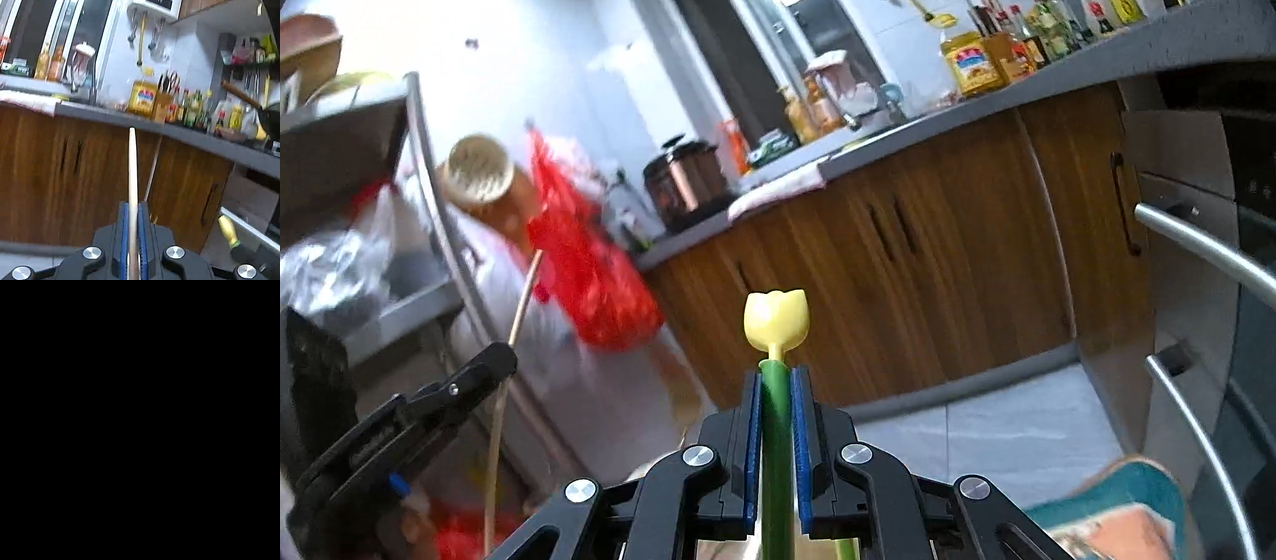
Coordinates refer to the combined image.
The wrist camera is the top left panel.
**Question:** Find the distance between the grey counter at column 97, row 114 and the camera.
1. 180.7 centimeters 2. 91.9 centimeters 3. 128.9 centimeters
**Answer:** 2

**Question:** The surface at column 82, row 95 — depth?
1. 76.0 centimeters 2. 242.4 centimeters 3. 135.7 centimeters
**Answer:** 3

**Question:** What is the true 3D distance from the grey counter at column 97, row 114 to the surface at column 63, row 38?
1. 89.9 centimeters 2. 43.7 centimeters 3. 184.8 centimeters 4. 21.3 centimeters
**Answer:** 1

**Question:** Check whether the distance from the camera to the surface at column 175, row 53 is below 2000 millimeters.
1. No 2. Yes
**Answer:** 2

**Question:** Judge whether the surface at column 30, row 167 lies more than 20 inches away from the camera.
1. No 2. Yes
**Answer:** 2

